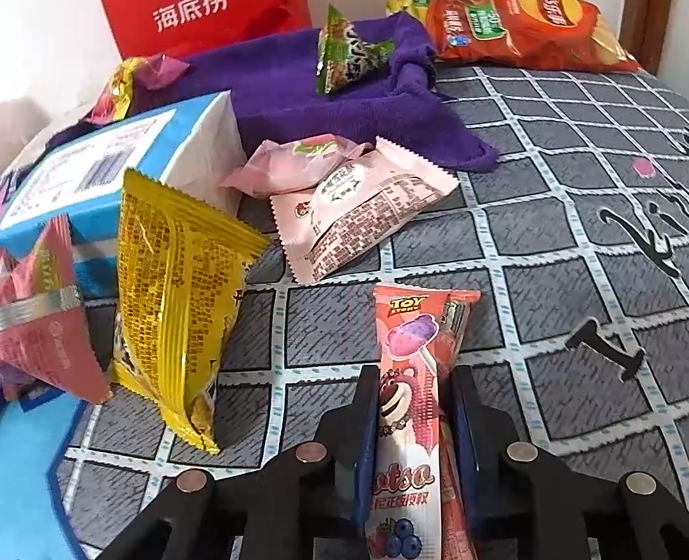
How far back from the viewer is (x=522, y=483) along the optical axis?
0.065m

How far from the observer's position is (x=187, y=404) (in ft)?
0.369

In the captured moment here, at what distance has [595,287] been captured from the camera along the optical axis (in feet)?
0.422

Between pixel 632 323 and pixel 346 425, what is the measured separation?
0.358 ft

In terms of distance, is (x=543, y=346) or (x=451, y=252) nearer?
(x=543, y=346)

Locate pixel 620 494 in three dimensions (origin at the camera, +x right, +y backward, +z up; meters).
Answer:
(0.051, -0.053, -0.043)

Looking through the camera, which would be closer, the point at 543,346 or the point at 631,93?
the point at 543,346

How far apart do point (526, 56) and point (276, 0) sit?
260mm

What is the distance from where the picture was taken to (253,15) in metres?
0.342

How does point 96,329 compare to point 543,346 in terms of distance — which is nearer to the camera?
point 543,346

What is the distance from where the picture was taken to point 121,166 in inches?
5.79

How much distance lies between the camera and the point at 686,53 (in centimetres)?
30.2

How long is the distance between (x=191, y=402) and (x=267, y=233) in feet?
0.313

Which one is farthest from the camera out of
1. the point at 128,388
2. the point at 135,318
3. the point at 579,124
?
the point at 579,124

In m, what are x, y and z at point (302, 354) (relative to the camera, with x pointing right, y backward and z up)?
(-0.016, -0.139, -0.027)

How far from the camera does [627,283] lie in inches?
4.97

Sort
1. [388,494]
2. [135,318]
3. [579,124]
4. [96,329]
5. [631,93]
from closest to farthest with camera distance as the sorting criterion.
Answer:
[388,494], [135,318], [96,329], [579,124], [631,93]

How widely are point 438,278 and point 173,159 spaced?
0.384 ft

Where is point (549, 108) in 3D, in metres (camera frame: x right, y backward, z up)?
(0.138, -0.225, 0.121)

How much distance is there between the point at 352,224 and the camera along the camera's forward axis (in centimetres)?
15.9

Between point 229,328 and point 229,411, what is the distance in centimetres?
2.9

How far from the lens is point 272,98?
0.960 ft

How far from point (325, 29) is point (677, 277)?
27.9 centimetres
